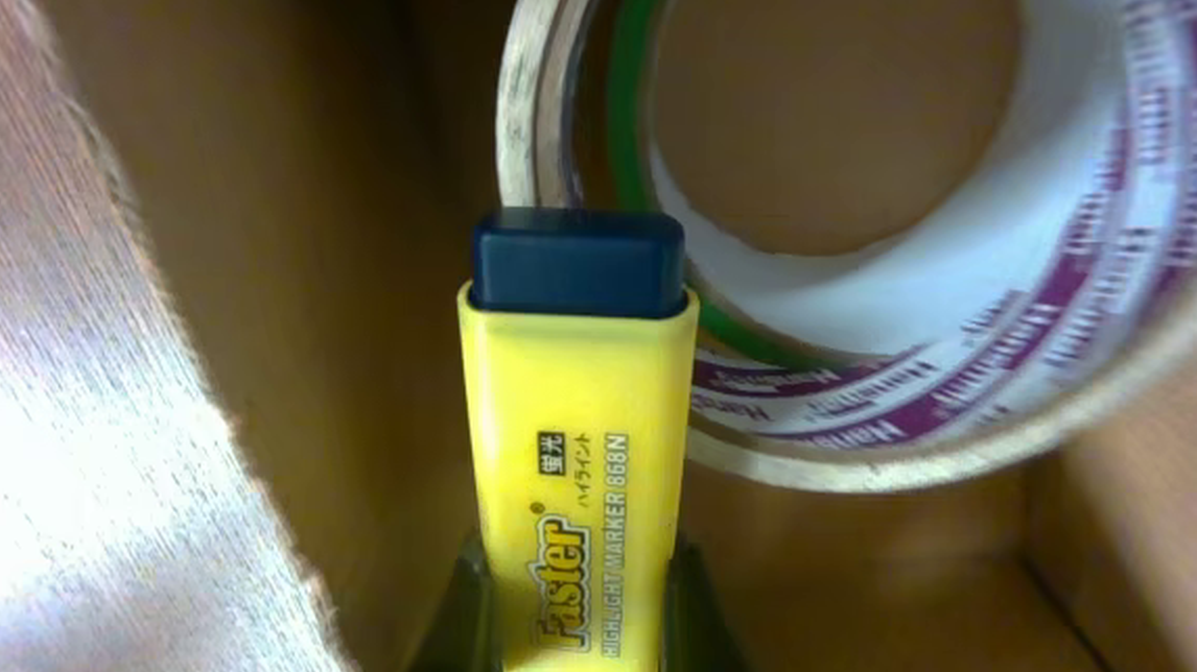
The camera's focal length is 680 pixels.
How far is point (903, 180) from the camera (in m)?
0.148
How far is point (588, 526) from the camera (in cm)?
7.4
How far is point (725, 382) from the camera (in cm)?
11.5
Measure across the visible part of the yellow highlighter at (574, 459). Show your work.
Physical size: about 2.2 cm
Opposite edges: (475, 459), (682, 459)
Size in the image = 682 - 475 = 207 px
